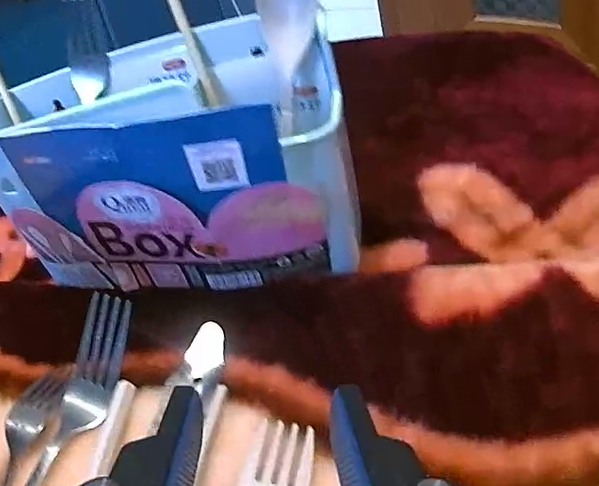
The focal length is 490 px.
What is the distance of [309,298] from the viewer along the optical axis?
0.735 ft

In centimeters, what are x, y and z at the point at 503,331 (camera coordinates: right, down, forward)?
(8.5, 3.5, 18.8)

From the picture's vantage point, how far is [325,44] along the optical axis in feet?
0.65

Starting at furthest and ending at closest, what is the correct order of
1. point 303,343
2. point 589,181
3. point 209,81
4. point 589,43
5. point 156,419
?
point 589,43 > point 589,181 > point 209,81 > point 303,343 > point 156,419

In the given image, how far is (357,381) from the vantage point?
185mm

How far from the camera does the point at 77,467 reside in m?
0.17

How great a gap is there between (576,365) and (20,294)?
30.1 cm

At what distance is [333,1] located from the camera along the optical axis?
1442 mm

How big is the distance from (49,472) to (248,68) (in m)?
0.21

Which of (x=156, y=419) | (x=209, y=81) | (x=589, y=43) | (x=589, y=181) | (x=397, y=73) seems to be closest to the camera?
(x=156, y=419)

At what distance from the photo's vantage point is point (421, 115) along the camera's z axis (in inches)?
13.03

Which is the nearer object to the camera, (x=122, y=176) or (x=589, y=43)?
(x=122, y=176)

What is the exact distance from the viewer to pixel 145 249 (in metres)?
0.22

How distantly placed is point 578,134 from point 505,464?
0.23 m

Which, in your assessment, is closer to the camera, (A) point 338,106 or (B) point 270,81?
(A) point 338,106

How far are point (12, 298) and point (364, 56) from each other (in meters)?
0.36

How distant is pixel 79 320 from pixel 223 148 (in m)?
0.14

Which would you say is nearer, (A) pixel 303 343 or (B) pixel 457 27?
(A) pixel 303 343

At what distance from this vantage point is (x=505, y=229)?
254mm

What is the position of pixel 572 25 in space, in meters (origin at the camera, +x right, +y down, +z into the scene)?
(0.777, -0.621, 1.137)

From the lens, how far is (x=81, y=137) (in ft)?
0.56

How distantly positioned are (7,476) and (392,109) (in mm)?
332

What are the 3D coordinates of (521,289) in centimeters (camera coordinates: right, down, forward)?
(9.8, 1.9, 20.1)
